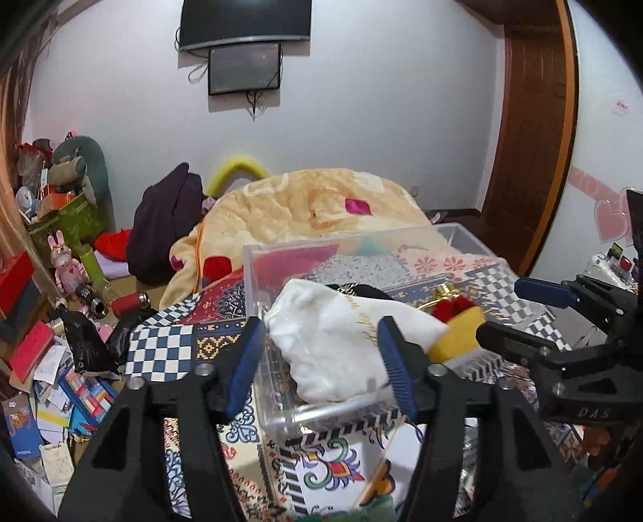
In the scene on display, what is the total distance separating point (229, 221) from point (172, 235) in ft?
0.591

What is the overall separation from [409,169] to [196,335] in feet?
6.056

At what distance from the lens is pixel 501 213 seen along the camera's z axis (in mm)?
1801

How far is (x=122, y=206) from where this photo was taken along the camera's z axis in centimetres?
121.4

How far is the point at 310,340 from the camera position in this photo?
0.155m

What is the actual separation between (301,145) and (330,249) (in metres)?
1.356

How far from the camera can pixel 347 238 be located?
0.248m

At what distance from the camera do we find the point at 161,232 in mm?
618

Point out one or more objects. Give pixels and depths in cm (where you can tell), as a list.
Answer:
- white drawstring pouch (342, 345): 15.8 cm
- yellow sponge (458, 333): 18.0 cm
- peach blanket (322, 205): 72.2 cm
- clear plastic box (257, 273)
- pink rabbit toy (66, 265)

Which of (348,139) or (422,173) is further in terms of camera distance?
(422,173)

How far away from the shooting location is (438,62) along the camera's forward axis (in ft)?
3.999

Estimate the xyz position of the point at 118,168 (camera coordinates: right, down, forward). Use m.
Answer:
(-1.275, -0.570, 1.076)

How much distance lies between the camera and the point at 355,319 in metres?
0.169

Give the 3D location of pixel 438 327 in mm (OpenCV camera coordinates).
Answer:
(78, 45, 148)

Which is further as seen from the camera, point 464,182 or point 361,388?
point 464,182

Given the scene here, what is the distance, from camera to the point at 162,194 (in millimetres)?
690

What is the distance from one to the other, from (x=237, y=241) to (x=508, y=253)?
2.155m

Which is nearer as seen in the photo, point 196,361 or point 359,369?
point 359,369
